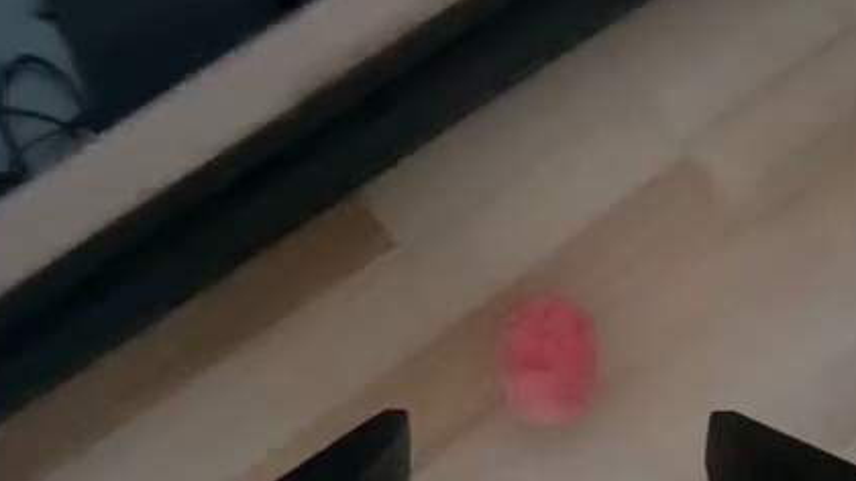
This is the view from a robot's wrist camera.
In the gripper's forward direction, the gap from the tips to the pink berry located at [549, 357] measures 4.4 cm.
